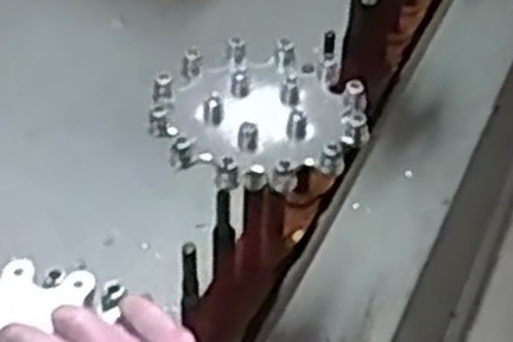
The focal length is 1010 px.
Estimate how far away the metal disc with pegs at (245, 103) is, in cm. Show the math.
Edges: (148, 113), (367, 112)
True size ≈ 15.1 cm
Apparent size = sqrt((367 - 148)^2 + (113 - 112)^2) = 219 px
Depth = focal length * true size / apparent size = 1010 * 15.1 / 219 = 69.6 cm
